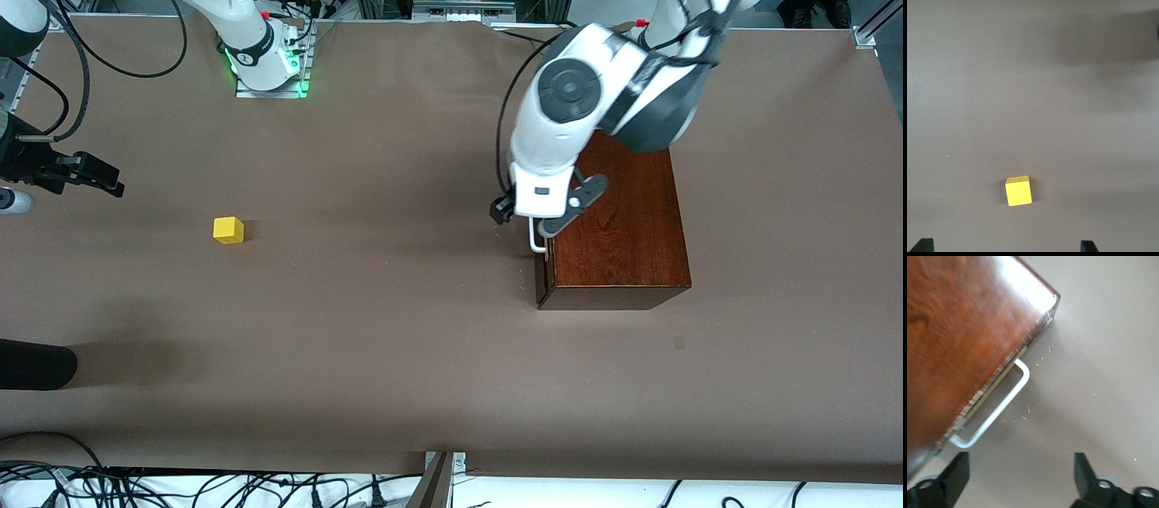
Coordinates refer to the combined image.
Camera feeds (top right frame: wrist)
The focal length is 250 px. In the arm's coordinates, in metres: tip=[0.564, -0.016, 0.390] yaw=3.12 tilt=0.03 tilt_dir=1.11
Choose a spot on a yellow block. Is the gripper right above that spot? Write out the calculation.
Yellow block: pixel (1018, 191)
Where the gripper would land: (1021, 157)
Offset right in the image ≈ -0.007 m
Offset up in the image ≈ -0.063 m
Image right, in the arm's axes = (cos(yaw), sin(yaw)) = (cos(3.12), sin(3.12)) = (-1.000, 0.022)
Image up, in the arm's axes = (-sin(yaw), cos(yaw)) = (-0.022, -1.000)
Move = offset right * image right + offset up * image up = -0.007 * (-1.000, 0.022) + (-0.063) * (-0.022, -1.000) = (0.008, 0.063) m
New position = tip + move = (0.564, -0.016) + (0.008, 0.063) = (0.572, 0.047) m
Length of the move = sqrt(0.008^2 + 0.063^2) = 0.064 m
Lined up (within 0.02 m)? 0.064 >= 0.02, so no
